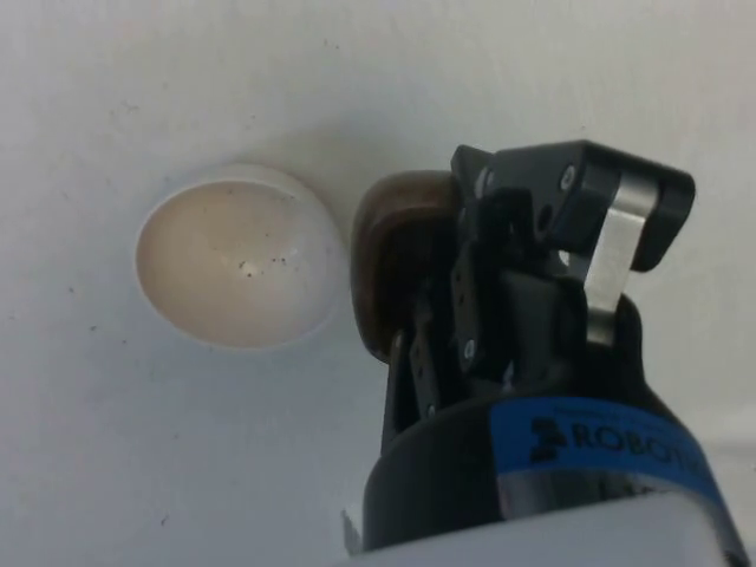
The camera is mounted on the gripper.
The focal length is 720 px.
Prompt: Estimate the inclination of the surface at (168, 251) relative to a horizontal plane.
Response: 70°

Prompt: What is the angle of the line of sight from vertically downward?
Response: 36°

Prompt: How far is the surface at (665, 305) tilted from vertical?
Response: 90°

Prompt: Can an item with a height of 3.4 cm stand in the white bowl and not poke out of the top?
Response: Yes

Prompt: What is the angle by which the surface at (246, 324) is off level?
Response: 82°

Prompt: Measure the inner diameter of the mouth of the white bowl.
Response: 11.2 cm

